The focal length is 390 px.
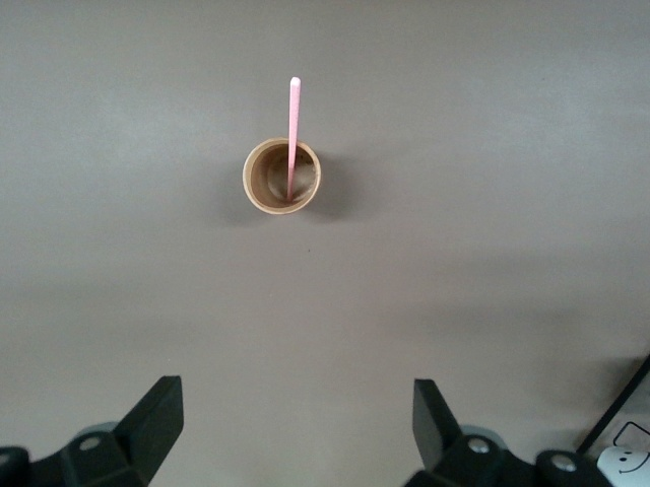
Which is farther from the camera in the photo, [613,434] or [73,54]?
[613,434]

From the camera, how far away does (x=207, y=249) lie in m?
0.56

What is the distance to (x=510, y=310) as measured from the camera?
0.56 m

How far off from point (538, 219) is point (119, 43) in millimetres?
609

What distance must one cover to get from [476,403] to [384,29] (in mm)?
546

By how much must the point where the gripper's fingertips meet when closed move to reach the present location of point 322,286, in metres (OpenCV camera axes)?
(0.003, 0.000, 0.400)

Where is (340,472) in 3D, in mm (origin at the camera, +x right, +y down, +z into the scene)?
(21, 362, 621)

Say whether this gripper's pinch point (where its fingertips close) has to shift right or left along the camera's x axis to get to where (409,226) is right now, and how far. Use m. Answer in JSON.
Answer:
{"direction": "right", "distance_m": 0.125}

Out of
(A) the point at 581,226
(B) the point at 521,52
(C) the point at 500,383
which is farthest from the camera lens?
(C) the point at 500,383

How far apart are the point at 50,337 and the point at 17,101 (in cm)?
33.8

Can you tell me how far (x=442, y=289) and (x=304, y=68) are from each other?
1.167ft

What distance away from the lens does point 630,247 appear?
1.782ft

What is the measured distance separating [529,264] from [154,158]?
1.775 feet

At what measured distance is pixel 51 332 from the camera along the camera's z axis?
586mm

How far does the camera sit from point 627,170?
0.52 m

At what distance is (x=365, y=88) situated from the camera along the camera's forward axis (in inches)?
20.15

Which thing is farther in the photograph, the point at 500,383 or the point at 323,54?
the point at 500,383

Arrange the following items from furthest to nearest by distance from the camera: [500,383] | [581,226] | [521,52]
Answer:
[500,383]
[581,226]
[521,52]

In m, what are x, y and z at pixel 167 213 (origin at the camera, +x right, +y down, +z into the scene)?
(-0.225, -0.044, 0.549)

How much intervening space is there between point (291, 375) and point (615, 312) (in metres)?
0.48

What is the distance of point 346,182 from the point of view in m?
0.54

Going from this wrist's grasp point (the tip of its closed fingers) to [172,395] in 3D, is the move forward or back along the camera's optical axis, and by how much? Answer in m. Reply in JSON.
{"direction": "back", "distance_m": 0.024}

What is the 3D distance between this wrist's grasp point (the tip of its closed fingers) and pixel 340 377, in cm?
45.0

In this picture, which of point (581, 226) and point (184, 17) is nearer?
point (184, 17)

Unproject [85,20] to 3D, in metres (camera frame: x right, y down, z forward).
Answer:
(-0.313, -0.291, 0.504)

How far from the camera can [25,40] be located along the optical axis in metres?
0.51

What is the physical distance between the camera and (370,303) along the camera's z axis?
1.859 ft
